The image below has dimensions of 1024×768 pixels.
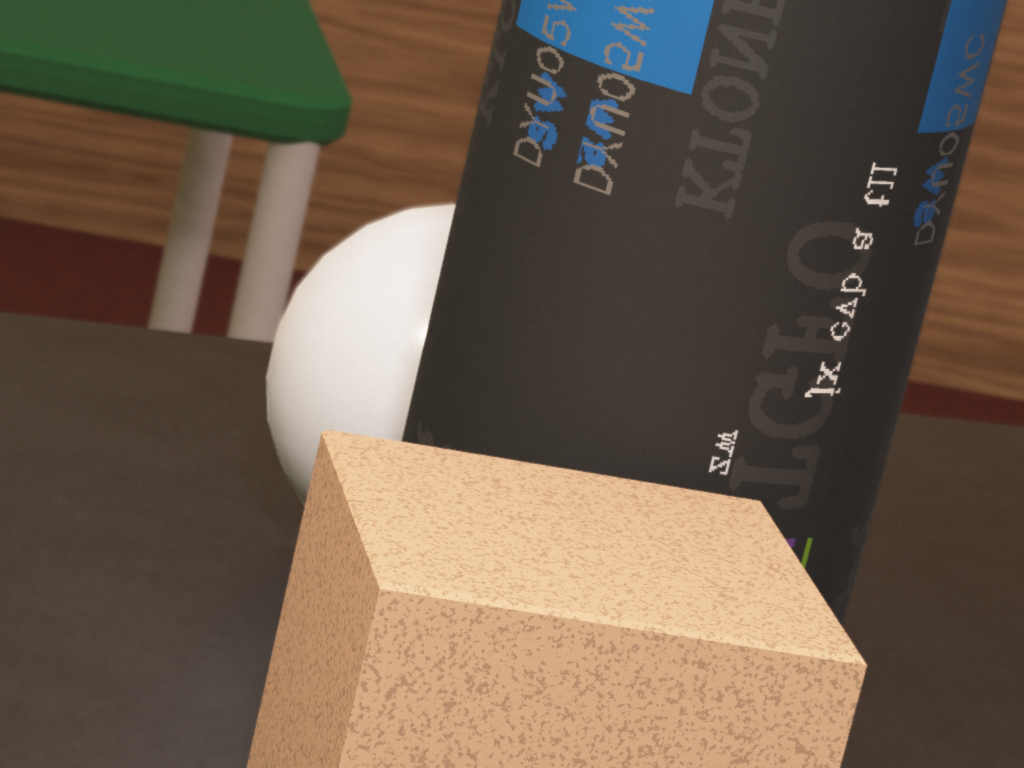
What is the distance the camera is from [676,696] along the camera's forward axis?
562mm

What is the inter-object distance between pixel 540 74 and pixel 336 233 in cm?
310.9

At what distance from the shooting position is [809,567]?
645 mm

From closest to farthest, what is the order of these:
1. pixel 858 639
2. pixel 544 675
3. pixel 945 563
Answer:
pixel 544 675 < pixel 858 639 < pixel 945 563

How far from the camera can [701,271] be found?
24.42 inches

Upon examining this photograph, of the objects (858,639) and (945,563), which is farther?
(945,563)

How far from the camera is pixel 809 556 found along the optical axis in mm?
644

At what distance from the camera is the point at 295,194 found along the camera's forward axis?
2308 mm

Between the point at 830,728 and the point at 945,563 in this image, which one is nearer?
the point at 830,728

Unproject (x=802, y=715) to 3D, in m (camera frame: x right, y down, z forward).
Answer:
(0.039, 0.045, 0.566)

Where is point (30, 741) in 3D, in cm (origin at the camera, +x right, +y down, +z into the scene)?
(-7.3, 5.4, 63.4)

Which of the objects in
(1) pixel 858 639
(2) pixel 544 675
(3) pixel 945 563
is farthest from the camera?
(3) pixel 945 563

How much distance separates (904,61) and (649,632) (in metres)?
0.108

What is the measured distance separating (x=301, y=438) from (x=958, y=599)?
0.151m

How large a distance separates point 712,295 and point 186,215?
209.2 centimetres

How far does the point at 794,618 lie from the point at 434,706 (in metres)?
0.054

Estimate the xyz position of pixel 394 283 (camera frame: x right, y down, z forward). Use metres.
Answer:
(-0.020, -0.017, 0.720)

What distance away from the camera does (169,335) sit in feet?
2.822

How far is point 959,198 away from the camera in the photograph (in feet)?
12.484

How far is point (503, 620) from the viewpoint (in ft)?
1.820

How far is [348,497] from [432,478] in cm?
1.9

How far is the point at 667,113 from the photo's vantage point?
0.616 meters

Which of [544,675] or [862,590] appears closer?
[544,675]
